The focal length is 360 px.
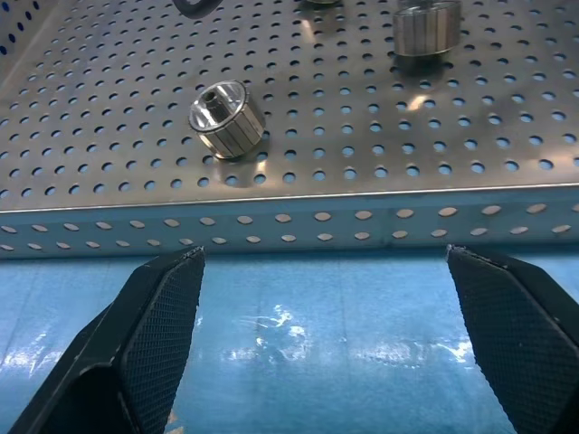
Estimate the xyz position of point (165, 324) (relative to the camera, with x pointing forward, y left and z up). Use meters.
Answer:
(0.076, 0.025, -0.022)

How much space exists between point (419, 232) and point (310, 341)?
7.8 cm

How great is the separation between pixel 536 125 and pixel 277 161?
13.0 centimetres

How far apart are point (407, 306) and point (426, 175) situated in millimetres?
65

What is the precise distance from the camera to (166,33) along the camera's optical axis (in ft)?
0.917

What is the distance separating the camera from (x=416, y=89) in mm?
200

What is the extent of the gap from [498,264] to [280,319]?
0.126 meters

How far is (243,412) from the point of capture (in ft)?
0.546

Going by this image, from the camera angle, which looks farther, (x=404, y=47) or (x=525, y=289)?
(x=404, y=47)

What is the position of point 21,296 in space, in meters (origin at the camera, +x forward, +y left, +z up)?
(0.225, 0.165, -0.049)

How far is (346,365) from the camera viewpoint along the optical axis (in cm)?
16.9

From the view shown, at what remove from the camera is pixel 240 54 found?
0.814ft

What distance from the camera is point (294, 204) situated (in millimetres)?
176

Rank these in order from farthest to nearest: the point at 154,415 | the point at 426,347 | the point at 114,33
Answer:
the point at 114,33
the point at 426,347
the point at 154,415

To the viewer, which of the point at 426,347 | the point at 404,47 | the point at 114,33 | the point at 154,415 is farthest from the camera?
the point at 114,33

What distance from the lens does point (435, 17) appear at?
0.183 metres

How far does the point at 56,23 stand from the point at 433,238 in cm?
36.0

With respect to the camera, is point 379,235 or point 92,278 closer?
point 379,235

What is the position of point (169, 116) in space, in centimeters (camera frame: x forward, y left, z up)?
(22.3, 7.1, 6.4)

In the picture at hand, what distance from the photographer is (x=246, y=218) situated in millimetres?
190

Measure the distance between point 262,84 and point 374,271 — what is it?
133 millimetres

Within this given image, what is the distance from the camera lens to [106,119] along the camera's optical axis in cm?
23.1

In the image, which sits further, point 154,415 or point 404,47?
point 404,47
